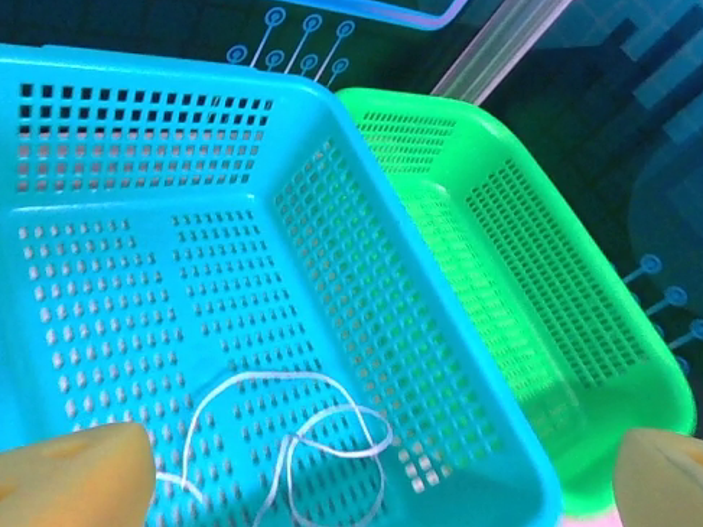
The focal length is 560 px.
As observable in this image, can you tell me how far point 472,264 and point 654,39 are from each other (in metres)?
0.27

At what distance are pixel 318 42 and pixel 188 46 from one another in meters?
0.11

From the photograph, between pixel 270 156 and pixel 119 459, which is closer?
pixel 119 459

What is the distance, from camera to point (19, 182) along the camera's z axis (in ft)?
1.17

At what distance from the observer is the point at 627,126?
0.52 meters

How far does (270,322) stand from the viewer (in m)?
0.42

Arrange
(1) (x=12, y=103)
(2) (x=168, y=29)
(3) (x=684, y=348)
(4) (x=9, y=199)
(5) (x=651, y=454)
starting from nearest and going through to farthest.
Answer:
(5) (x=651, y=454), (1) (x=12, y=103), (4) (x=9, y=199), (2) (x=168, y=29), (3) (x=684, y=348)

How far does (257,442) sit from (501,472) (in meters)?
0.15

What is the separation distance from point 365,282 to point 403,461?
12.6 cm

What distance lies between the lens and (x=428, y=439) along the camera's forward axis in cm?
37.2

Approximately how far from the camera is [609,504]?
0.35 meters

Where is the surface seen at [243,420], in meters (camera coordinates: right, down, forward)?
(-0.069, 0.100, 0.363)

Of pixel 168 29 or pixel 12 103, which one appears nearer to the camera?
pixel 12 103

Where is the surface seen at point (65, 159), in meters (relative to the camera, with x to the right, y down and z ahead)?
(-0.183, -0.067, 0.365)

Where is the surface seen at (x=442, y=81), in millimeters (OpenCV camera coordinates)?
(102, -204, 622)

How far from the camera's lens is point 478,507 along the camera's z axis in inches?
13.28

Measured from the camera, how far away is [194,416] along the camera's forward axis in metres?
0.35

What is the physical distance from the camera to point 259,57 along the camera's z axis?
18.25 inches

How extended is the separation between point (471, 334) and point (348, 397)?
10.3cm

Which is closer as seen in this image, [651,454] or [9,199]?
[651,454]

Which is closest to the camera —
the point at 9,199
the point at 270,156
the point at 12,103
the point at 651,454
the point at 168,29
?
the point at 651,454

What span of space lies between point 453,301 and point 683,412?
257mm

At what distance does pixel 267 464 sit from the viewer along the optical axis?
0.35 metres
